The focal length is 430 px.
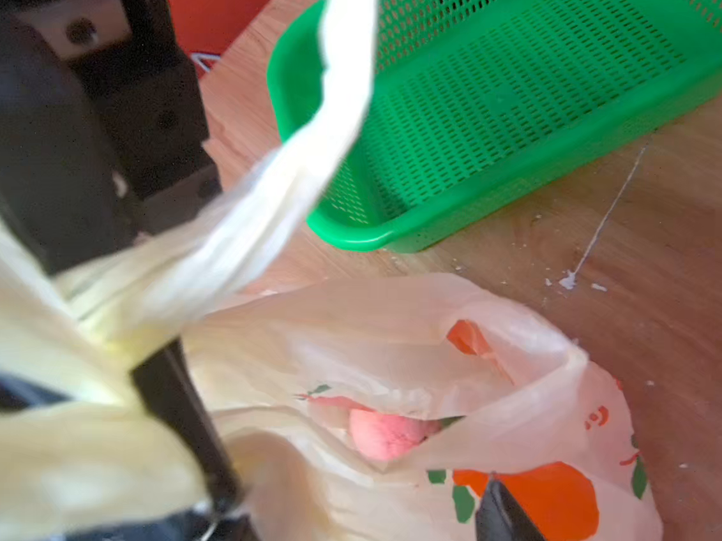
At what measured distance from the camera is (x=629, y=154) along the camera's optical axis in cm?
33.9

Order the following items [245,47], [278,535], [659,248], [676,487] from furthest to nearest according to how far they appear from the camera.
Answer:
[245,47] → [659,248] → [676,487] → [278,535]

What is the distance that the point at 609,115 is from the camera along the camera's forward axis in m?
0.260

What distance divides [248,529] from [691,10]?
0.470m

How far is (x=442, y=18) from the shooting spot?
17.29 inches

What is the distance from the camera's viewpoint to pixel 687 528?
0.812 ft

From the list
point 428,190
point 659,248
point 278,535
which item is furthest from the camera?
point 428,190

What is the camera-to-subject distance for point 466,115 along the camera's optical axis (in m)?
0.412

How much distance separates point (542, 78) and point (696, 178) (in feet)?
0.506

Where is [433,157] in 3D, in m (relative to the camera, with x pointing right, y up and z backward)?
(0.070, 0.102, -0.412)

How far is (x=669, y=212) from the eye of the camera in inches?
12.29

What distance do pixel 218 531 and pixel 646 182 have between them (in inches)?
14.45

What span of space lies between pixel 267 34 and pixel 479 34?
0.315m

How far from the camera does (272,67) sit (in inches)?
16.03

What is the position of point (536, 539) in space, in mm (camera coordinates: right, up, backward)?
(31, -44, -76)

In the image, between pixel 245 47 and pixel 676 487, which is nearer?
pixel 676 487

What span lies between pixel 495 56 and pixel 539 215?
0.174m

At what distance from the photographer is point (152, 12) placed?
9.7 cm

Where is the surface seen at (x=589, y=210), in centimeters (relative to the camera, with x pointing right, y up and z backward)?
(18.4, 4.5, -33.7)

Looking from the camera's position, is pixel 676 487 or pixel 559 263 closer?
pixel 676 487

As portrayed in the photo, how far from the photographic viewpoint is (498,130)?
392mm

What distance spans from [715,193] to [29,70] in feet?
1.283
